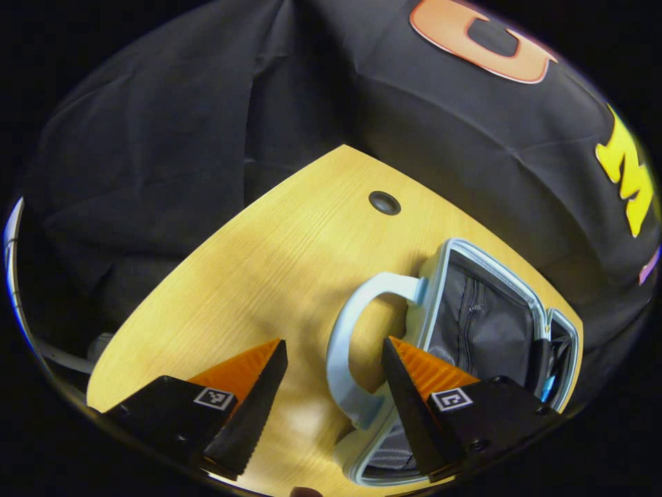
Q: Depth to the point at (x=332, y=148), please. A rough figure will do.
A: 43 cm
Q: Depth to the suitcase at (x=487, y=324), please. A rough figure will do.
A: 19 cm
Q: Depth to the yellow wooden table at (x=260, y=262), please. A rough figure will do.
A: 19 cm
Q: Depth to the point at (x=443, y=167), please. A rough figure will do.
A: 34 cm
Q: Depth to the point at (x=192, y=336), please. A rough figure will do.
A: 13 cm
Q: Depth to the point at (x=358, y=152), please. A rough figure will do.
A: 39 cm
